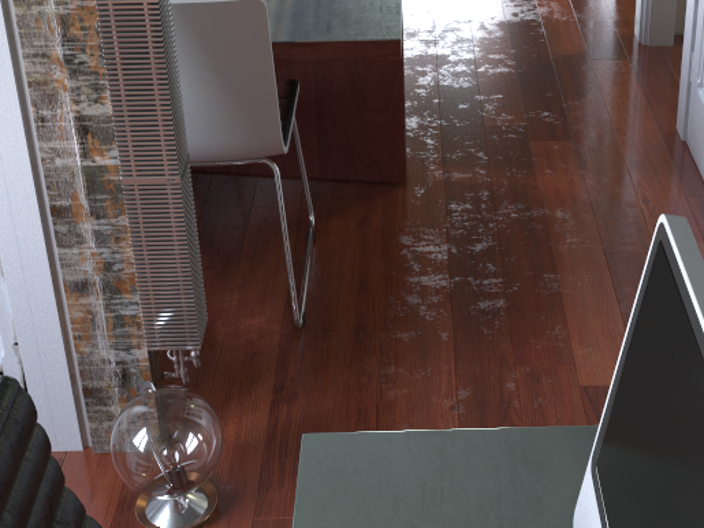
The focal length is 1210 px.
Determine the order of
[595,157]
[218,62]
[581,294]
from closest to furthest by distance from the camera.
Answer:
1. [218,62]
2. [581,294]
3. [595,157]

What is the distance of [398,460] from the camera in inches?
63.5

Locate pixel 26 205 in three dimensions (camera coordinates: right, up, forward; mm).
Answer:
(-637, 118, 2439)

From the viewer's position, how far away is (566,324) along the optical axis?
10.0 ft

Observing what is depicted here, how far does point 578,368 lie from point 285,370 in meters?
0.70

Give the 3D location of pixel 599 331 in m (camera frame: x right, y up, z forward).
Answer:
(0.62, -0.17, 3.03)

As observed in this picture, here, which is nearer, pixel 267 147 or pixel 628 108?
pixel 267 147

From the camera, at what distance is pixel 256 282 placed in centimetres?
329

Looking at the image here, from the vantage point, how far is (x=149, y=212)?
2405 mm

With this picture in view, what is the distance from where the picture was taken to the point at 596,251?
3332mm

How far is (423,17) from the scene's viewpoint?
4.83 meters

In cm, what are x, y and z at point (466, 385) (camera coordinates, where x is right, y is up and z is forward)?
(27, -28, 289)

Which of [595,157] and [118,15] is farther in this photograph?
[595,157]

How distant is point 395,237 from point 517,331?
1.80 ft

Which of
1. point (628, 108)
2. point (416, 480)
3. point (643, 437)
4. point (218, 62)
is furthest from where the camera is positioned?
point (628, 108)

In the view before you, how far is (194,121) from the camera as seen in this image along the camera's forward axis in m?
2.77

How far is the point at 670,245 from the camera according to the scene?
113 cm

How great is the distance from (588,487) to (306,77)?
7.82 feet

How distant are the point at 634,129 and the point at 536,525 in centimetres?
264

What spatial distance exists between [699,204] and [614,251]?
38 cm

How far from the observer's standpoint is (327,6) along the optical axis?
3.18m

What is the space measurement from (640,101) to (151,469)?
7.79ft
